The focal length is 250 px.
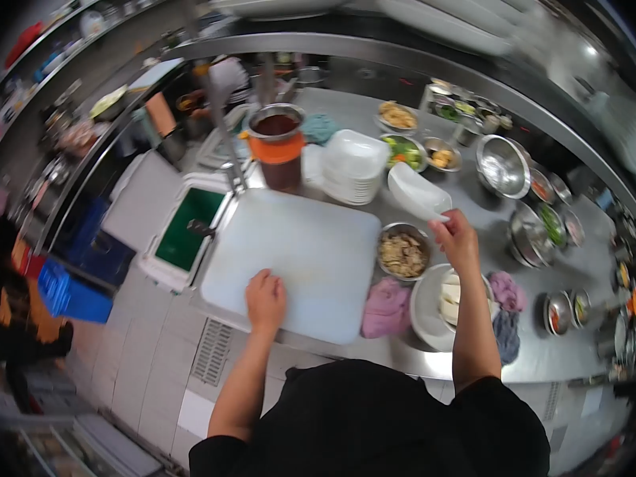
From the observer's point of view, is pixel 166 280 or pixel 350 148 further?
pixel 166 280

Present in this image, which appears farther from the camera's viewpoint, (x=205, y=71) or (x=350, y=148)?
(x=350, y=148)

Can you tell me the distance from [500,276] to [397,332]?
38.6 centimetres

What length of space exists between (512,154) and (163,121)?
7.007 ft

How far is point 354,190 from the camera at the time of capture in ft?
2.02

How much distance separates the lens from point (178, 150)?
2076 mm

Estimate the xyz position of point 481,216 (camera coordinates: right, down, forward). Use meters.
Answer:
(0.581, -0.082, 0.727)

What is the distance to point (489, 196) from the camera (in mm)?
726

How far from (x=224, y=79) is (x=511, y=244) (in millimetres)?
1939

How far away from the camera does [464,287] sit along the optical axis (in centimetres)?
36.3

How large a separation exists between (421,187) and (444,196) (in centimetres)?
5.5

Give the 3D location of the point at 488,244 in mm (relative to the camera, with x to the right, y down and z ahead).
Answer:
(552, 19, 650)

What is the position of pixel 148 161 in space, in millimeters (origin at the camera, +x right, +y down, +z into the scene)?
(-673, -307, 761)

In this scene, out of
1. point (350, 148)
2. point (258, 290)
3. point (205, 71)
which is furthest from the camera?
point (350, 148)

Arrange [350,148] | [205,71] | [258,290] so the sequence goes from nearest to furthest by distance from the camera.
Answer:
[205,71] < [258,290] < [350,148]

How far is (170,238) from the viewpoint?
3.329 ft

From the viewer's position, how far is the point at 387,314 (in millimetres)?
533

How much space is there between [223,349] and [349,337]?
105.6 centimetres

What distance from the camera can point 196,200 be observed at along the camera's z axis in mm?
1034

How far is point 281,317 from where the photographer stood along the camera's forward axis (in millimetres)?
503

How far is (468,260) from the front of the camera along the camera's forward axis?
35.8cm

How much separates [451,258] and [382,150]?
330 mm
